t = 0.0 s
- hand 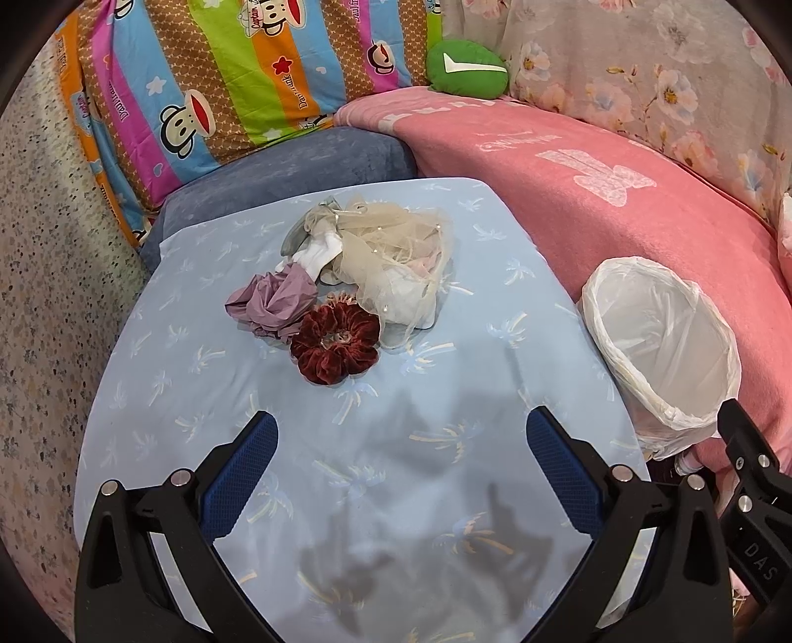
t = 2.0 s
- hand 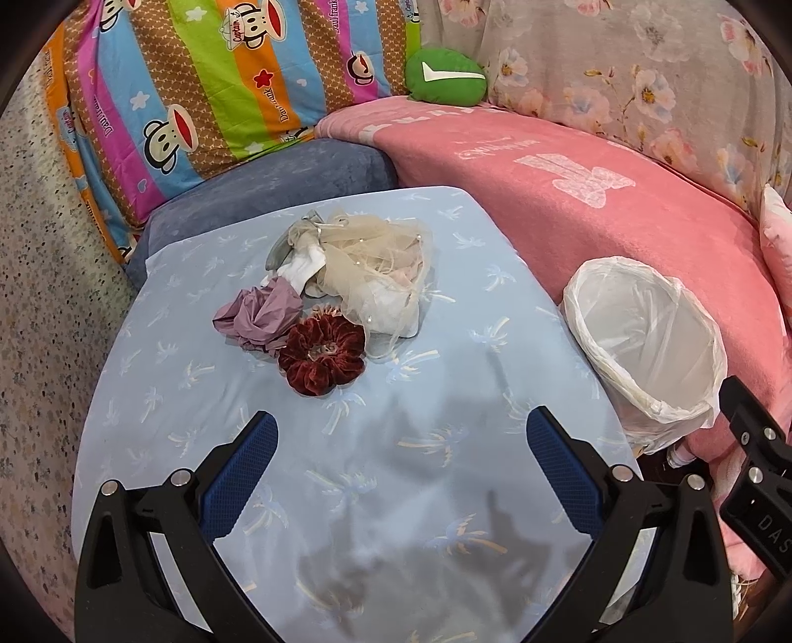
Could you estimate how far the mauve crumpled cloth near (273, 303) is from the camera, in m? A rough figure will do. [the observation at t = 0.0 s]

0.27

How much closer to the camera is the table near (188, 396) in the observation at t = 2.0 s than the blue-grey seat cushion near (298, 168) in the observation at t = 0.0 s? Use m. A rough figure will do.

0.41

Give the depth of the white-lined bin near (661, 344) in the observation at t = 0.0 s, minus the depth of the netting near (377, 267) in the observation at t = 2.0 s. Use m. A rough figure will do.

0.05

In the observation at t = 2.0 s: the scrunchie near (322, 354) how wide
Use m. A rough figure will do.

0.09

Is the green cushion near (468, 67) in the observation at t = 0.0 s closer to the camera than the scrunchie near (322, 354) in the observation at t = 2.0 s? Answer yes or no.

No.

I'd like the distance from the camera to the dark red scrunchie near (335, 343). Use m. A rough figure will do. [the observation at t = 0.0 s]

0.28

